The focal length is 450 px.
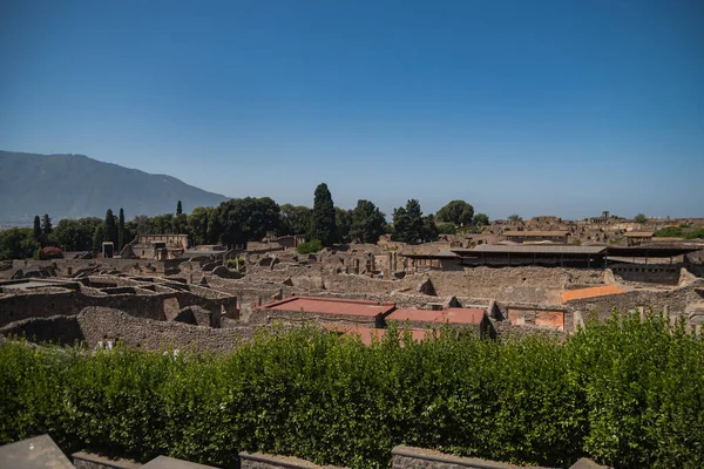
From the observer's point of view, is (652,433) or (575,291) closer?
(652,433)

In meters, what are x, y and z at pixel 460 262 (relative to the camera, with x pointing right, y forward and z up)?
(9.79, 40.81, -2.49)

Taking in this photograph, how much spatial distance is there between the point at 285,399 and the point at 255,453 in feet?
4.96

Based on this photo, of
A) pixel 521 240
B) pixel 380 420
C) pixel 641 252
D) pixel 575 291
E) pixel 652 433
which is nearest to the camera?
pixel 652 433

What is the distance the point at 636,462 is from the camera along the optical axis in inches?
382

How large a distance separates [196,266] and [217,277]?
19200 mm

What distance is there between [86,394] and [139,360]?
156 cm

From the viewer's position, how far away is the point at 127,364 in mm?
13055

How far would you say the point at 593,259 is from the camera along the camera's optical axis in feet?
117

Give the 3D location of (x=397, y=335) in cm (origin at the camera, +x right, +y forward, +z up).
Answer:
(131, 1316, -295)

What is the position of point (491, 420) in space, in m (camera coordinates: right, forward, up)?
(3.27, 10.66, -4.38)

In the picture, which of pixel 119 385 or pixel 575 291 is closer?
pixel 119 385

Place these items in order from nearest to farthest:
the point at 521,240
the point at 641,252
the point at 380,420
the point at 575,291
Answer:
the point at 380,420, the point at 575,291, the point at 641,252, the point at 521,240

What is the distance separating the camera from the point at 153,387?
1197cm

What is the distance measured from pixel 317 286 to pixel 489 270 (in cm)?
1332

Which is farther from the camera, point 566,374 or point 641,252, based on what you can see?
point 641,252

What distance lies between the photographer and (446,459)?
34.5ft

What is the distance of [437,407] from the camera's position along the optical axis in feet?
35.6

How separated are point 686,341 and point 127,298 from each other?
23.7 metres

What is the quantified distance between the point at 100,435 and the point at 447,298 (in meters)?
17.3

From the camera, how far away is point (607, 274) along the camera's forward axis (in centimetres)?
2988

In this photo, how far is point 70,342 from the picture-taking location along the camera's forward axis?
19969 millimetres

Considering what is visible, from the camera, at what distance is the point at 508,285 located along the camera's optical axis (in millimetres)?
31531
